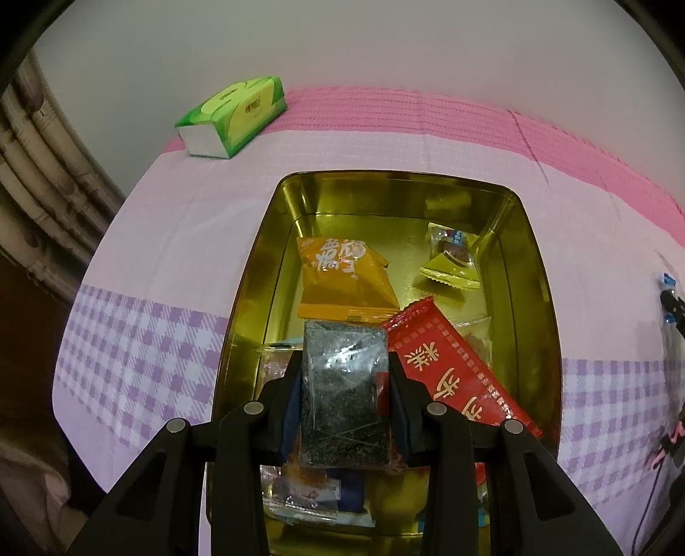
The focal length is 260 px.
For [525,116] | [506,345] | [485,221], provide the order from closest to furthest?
[506,345] < [485,221] < [525,116]

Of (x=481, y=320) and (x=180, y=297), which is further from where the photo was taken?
(x=180, y=297)

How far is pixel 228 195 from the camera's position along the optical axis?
0.807ft

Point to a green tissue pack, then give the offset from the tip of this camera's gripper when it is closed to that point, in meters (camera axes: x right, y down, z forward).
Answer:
(231, 115), offset (-0.133, -0.241, 0.113)

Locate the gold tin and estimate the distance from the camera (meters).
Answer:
[410, 182], 0.172 meters

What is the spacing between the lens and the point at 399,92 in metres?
0.322

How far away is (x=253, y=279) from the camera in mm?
149

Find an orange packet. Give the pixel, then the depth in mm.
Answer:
[342,278], 156 mm

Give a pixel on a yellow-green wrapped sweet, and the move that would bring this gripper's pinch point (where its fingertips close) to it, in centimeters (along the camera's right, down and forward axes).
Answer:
(451, 256), offset (7.2, -5.6, 3.4)

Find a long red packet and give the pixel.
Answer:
(453, 377)

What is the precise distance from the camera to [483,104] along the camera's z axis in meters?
0.301

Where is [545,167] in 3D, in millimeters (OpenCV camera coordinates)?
(256, -154, 234)

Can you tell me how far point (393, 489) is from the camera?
0.123 m

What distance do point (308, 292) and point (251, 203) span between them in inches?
4.89

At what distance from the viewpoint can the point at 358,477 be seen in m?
0.117

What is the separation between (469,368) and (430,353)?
23mm

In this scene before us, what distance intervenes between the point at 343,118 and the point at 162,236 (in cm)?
26.6

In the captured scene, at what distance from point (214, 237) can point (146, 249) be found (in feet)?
0.316

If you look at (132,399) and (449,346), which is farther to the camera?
(132,399)

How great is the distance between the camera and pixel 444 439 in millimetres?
60

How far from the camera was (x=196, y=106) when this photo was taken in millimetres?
383

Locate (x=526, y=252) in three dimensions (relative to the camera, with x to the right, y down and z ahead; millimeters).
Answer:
(122, -24, 143)
